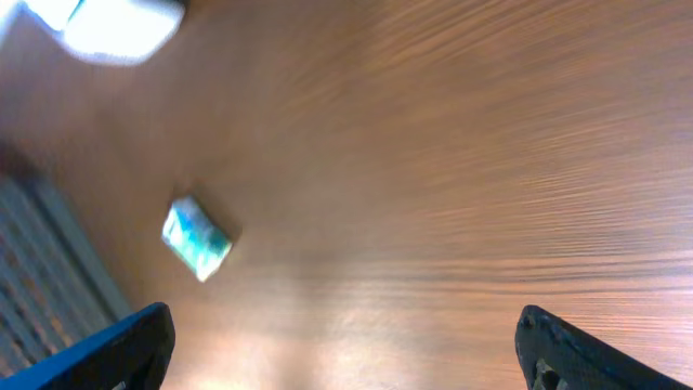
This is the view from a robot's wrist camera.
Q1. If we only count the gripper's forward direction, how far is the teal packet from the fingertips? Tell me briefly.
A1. 9.6 inches more.

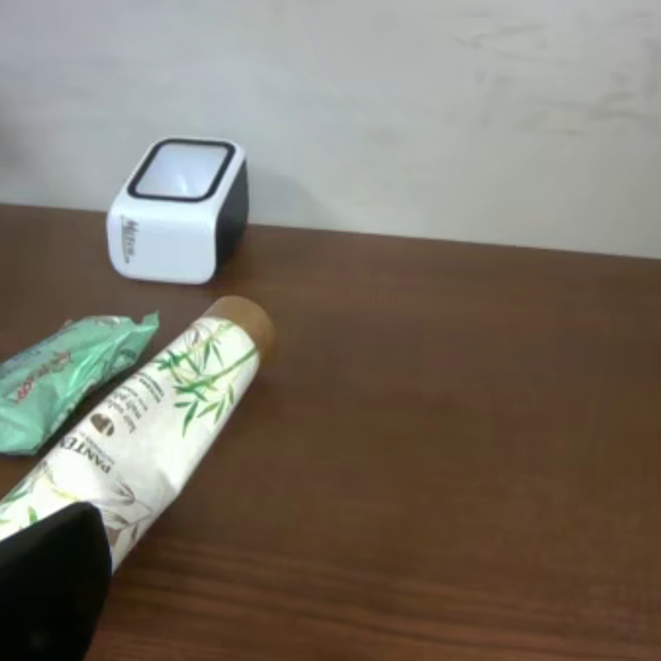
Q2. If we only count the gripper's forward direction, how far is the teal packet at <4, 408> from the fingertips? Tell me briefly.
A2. 7.9 inches more.

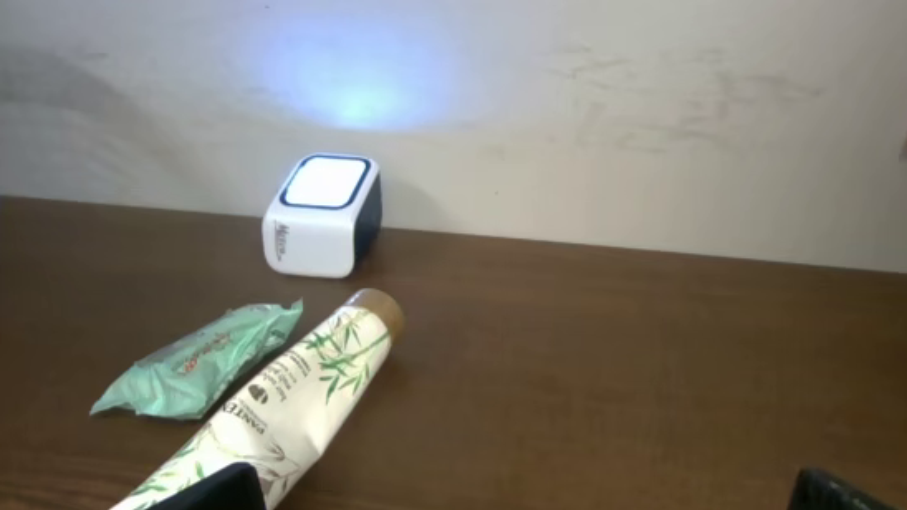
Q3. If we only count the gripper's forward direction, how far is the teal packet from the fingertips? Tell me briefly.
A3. 7.8 inches more.

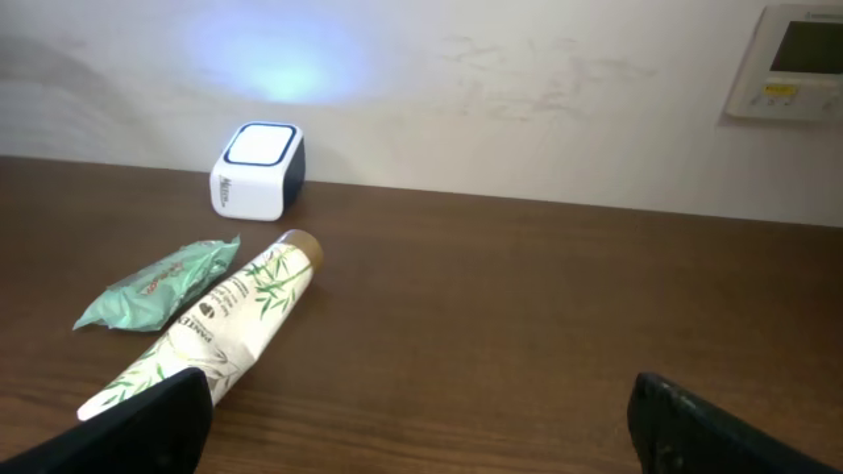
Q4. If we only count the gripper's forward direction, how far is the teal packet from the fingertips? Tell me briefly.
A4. 7.9 inches more.

